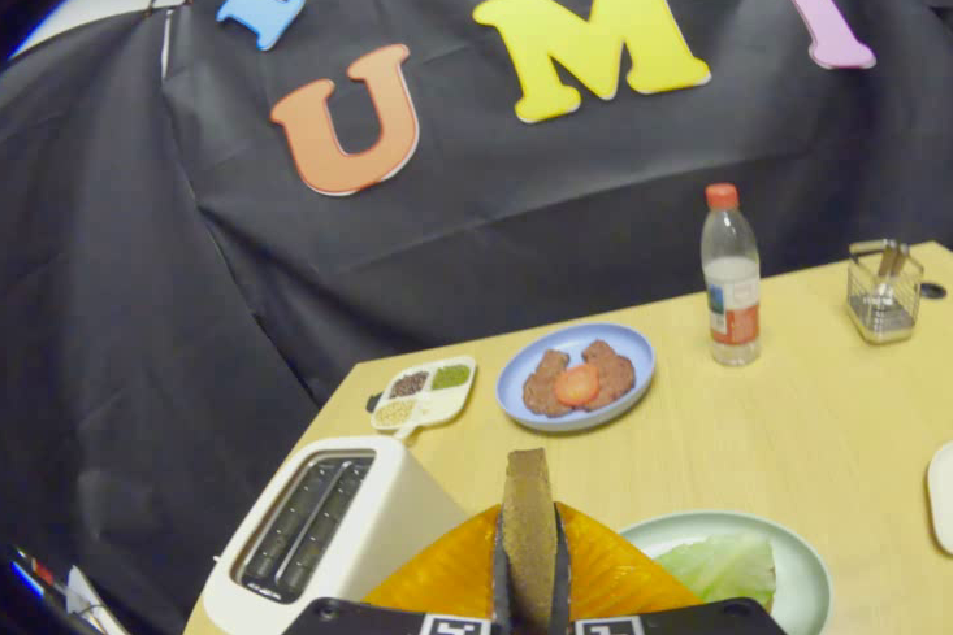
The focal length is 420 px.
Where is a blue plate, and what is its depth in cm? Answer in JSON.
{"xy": [575, 336], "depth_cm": 62.7}
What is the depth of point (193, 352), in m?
0.698
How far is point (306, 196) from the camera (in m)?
0.755
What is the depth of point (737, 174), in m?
0.662
